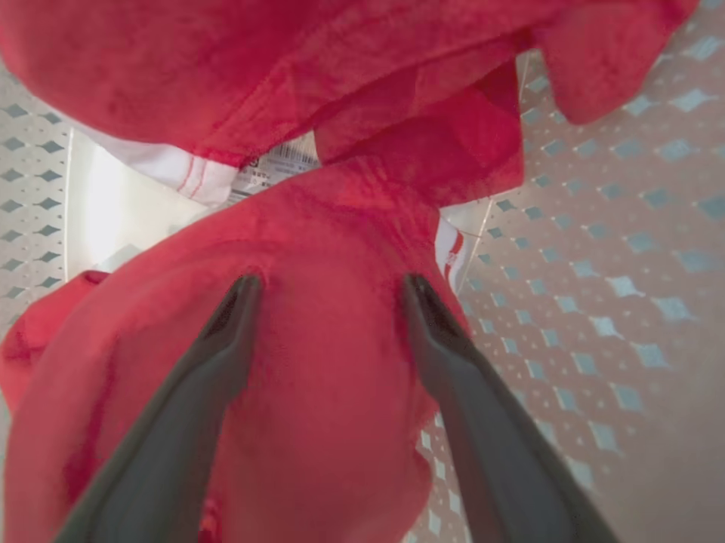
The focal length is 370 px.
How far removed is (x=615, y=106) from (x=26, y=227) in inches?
8.66

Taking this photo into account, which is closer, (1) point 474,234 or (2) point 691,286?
(2) point 691,286

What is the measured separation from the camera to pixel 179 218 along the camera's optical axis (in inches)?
6.83

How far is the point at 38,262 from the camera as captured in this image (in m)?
0.16

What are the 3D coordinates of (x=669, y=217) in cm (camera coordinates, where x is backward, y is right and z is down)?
(-8.6, 7.0, -1.2)

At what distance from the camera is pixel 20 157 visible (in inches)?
5.33

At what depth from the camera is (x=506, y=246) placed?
0.469ft

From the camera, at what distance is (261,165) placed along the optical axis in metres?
0.16

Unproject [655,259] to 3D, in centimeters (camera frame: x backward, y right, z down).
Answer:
(-8.8, 6.8, -0.3)

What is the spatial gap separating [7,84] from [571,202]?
198mm

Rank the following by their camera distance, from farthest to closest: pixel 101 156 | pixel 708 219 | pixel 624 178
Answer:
pixel 101 156, pixel 624 178, pixel 708 219

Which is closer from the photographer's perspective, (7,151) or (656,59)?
(656,59)

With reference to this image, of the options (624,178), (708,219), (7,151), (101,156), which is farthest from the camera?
(101,156)

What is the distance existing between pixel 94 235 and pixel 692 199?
223 mm

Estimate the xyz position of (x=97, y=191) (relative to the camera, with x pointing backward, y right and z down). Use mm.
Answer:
(-166, -125, -38)

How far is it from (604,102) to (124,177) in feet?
0.62

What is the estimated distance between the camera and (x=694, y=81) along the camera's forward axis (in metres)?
0.08

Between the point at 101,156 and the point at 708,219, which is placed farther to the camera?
the point at 101,156

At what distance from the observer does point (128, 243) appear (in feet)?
0.58

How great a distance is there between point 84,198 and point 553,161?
198mm

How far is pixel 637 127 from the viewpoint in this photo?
3.77 inches

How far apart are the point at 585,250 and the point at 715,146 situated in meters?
0.04

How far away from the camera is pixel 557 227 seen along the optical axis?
120 millimetres
